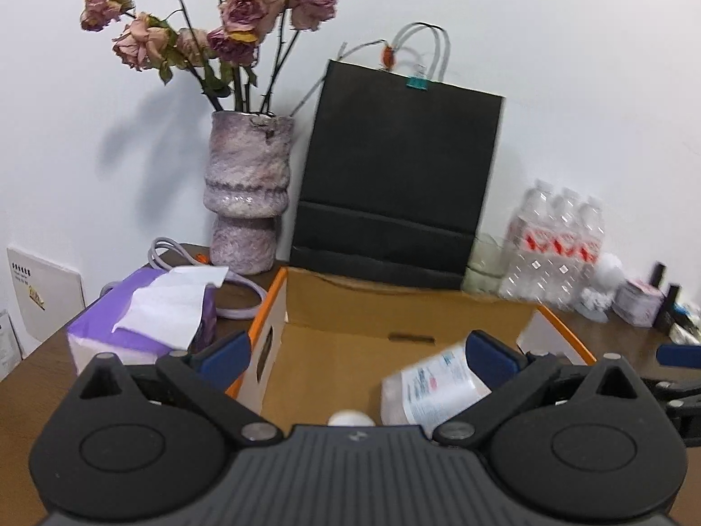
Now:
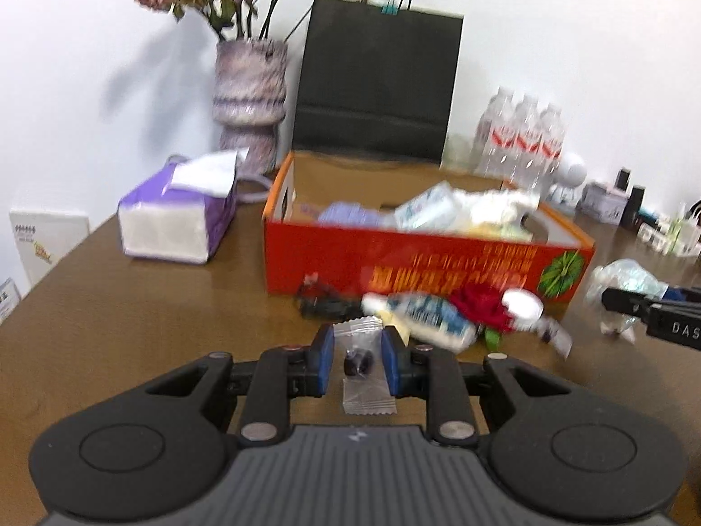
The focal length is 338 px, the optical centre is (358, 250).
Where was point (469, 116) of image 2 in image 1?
[500, 213]
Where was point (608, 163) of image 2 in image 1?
[645, 261]
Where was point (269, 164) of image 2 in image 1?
[266, 261]
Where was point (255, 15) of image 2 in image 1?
[255, 83]
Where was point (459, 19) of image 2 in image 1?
[498, 98]
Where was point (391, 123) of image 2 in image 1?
[410, 228]
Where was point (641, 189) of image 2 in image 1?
[676, 287]
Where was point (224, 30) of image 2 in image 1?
[220, 98]
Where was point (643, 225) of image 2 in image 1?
[676, 326]
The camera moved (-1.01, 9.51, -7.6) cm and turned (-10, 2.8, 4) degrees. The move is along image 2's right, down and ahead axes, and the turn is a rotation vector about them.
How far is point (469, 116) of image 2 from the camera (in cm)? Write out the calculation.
Same point in image 1: (500, 213)
Lens distortion: too large to triangulate
Estimated depth ≈ 63.8 cm
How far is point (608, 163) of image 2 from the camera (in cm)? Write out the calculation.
Same point in image 1: (645, 261)
Lens distortion: too large to triangulate
Estimated depth ≈ 68.3 cm
